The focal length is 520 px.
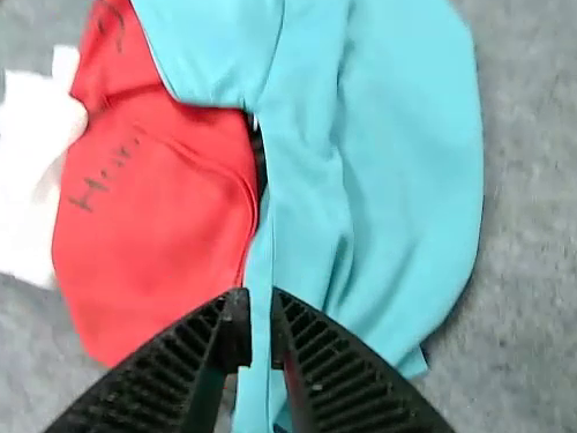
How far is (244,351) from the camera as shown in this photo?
0.123 meters

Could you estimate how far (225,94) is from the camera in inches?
11.24

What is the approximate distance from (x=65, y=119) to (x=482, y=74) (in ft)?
0.842

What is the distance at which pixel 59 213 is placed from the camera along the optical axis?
11.52 inches

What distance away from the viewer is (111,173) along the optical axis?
11.59 inches

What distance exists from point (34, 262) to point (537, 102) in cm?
31.6

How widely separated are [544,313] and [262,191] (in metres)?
0.167

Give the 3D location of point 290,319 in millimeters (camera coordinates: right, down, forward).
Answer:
(0, 24, 123)

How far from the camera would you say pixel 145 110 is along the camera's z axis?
12.08 inches

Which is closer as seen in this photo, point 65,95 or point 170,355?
point 170,355

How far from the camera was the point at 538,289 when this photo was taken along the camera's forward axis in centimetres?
29.6

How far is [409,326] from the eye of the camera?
26.9cm

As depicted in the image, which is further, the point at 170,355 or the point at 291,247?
the point at 291,247

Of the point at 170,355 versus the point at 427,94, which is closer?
the point at 170,355

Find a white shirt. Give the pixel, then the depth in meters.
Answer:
(23,177), 0.307 meters

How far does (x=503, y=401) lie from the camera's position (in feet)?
0.928

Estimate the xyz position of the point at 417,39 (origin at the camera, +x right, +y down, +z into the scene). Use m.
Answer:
(0.077, -0.105, 0.318)

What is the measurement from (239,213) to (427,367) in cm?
13.0

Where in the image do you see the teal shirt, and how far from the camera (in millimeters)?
(375, 143), 295 millimeters

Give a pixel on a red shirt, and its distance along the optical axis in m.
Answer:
(156, 211), 0.282 m
